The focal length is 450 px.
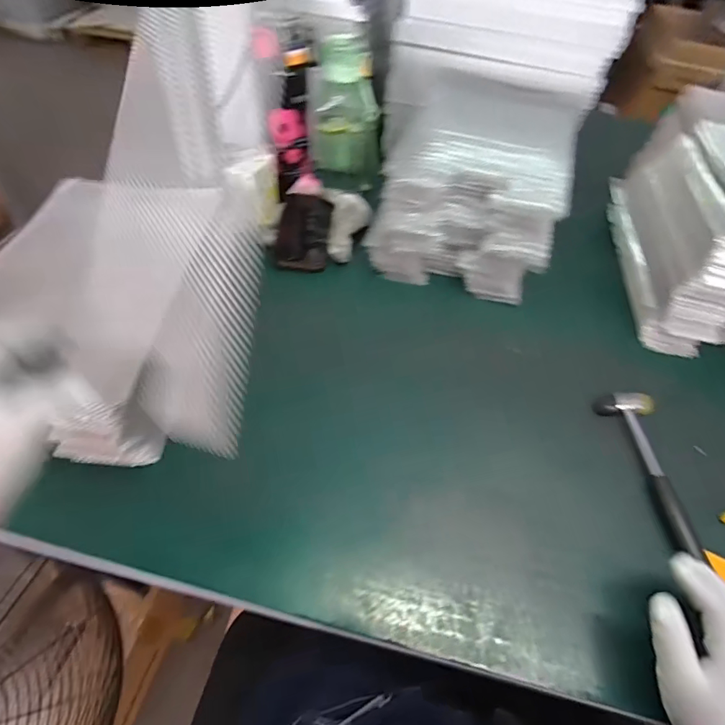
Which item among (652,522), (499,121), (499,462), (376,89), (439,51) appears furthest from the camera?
(376,89)

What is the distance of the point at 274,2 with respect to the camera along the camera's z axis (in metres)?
0.642

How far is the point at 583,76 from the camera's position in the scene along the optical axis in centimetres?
72.6

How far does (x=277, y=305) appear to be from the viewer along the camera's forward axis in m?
0.606

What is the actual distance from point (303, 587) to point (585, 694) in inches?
11.39

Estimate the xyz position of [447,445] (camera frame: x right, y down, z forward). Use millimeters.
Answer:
(109, 106, 579)

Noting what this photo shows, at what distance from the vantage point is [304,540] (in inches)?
21.09

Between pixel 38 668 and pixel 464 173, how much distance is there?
84.7 centimetres

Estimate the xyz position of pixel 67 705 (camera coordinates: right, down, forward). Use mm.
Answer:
(-407, 473, 622)

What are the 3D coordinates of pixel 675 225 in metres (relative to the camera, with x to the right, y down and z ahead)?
(0.407, -0.178, 0.587)

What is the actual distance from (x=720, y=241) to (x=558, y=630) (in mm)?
442

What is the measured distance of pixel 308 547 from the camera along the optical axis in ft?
1.750

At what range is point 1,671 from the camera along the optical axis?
22.96 inches

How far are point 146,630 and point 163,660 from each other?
7.9cm

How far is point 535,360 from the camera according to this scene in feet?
1.846

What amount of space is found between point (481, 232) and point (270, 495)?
421 millimetres

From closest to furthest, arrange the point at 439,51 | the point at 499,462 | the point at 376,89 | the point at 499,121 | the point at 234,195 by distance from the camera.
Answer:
the point at 499,462, the point at 234,195, the point at 499,121, the point at 439,51, the point at 376,89

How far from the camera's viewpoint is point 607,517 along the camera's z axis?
478 millimetres

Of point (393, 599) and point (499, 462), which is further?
point (499, 462)

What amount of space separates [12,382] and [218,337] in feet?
0.928

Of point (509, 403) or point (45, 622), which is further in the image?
point (45, 622)

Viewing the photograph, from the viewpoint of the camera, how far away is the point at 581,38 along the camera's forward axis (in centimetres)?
70.1

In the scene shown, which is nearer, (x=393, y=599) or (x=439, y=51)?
(x=393, y=599)
